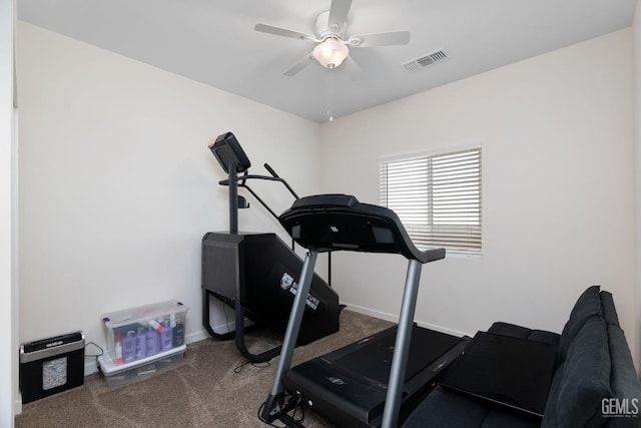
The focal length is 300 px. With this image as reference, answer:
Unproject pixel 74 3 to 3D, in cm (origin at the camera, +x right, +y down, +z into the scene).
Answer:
(-156, -133, 188)

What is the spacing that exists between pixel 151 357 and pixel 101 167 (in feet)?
4.98

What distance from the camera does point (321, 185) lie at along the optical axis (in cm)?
418

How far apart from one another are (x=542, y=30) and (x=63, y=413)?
4.05 metres

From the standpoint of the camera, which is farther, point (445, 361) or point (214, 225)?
point (214, 225)

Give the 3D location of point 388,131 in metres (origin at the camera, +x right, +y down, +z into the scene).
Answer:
(0.79, -0.96, 3.48)

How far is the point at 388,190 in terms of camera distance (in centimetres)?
354

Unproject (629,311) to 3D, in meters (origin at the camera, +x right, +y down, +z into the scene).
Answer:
(2.21, 0.69, 2.12)

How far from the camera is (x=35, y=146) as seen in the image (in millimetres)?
2064

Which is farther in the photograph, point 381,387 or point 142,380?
point 142,380

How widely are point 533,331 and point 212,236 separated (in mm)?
2674

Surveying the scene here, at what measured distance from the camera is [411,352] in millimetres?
2121

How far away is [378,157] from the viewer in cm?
357

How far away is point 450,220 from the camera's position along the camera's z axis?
9.98 feet

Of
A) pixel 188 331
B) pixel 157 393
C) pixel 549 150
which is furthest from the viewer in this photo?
pixel 188 331

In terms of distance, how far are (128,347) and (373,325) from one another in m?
2.30

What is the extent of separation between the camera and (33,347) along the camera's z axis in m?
1.92

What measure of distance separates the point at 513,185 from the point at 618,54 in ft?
3.63

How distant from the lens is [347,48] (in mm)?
2031

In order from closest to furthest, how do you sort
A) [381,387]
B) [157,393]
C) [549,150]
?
[381,387], [157,393], [549,150]

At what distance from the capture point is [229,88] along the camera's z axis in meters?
3.07

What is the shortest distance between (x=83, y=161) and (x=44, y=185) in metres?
0.29

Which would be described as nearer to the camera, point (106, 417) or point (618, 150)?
point (106, 417)
